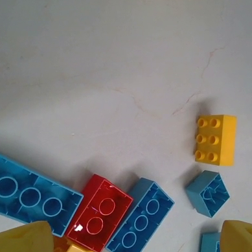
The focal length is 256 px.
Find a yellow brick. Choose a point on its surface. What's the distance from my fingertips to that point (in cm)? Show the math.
Where the fingertips would meet: pixel (136, 234), depth ~ 9.4 cm
Yellow brick: pixel (215, 139), depth ~ 23.7 cm
Forward = object depth - fingertip depth = 23.7 - 9.4 = 14.3 cm
Right of the fingertips ~ 7.6 cm
Down from the fingertips ~ -3.5 cm
Distance = sqrt(forward**2 + right**2 + down**2) = sqrt(14.3**2 + 7.6**2 + (-3.5)**2) = 16.6 cm
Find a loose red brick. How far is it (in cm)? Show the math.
Position in the image: (99, 212)
Edges: (78, 244), (114, 184)
Span in pixels = sqrt((114 - 78)**2 + (244 - 184)**2) = 70 px
Physical span ~ 4.8 cm
Distance = focal length * physical span / span in pixels = 256 * 4.8 / 70 = 17.6 cm
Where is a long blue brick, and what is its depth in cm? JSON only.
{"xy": [24, 196], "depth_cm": 16.2}
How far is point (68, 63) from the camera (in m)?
0.191
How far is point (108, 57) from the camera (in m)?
0.207
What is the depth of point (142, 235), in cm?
20.7
